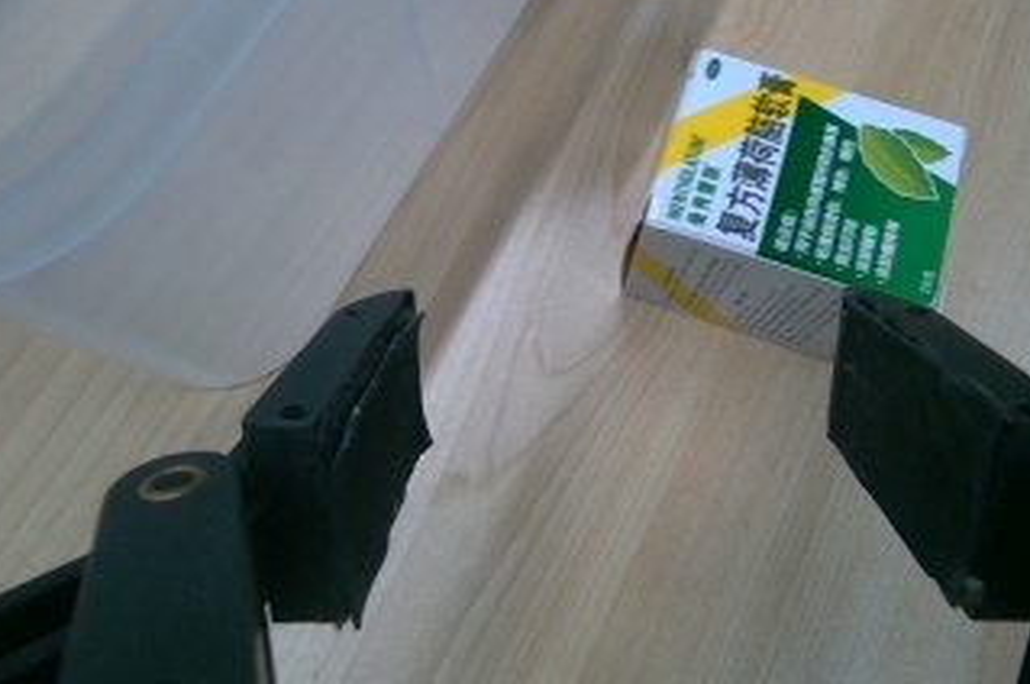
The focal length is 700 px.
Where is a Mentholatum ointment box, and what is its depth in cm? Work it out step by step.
Pixel: (799, 208)
Edges: (657, 168), (941, 256)
Apparent size = sqrt((941 - 657)^2 + (256 - 168)^2) = 297 px
Actual size ≈ 6.0 cm
Distance from the camera = focal length * actual size / apparent size = 700 * 6.0 / 297 = 14.1 cm
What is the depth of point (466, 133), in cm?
19.7
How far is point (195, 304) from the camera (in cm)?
17.9
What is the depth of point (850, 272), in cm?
14.0
